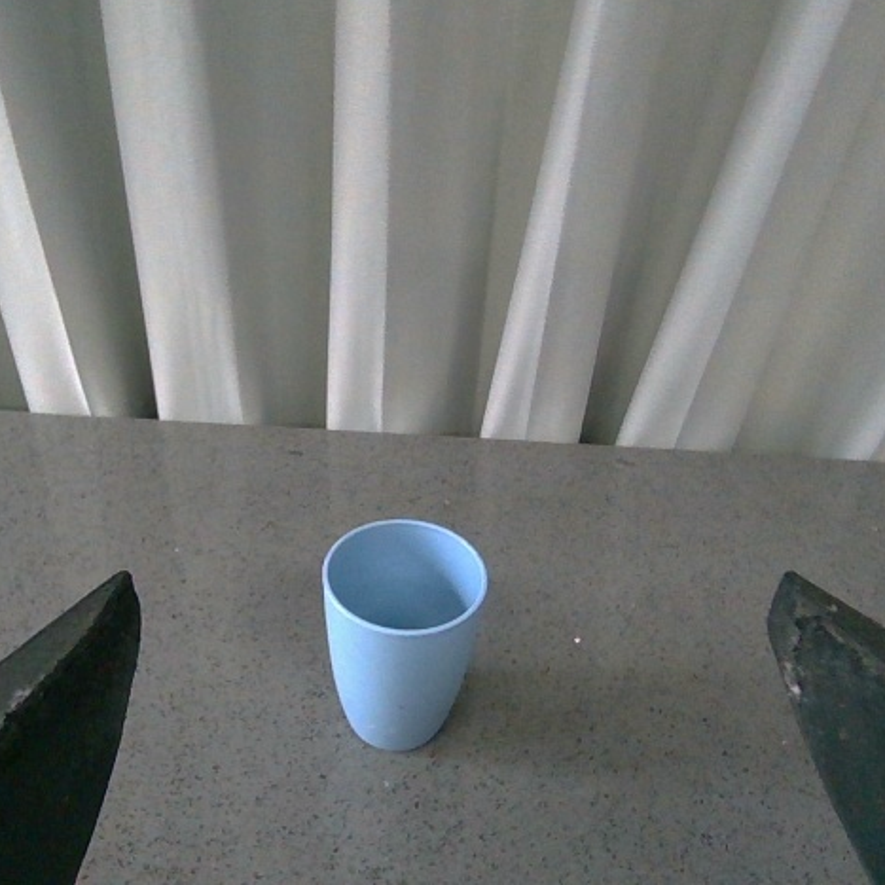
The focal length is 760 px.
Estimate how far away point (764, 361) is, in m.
0.611
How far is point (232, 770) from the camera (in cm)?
38.5
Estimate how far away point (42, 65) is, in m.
0.520
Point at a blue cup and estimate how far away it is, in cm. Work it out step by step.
Pixel: (404, 580)
Opposite edges: (404, 520), (404, 749)
Apparent span = 749 - 520 = 229 px
Actual span: about 11.8 cm
Distance = focal length * actual span / apparent span = 760 * 11.8 / 229 = 39.2 cm
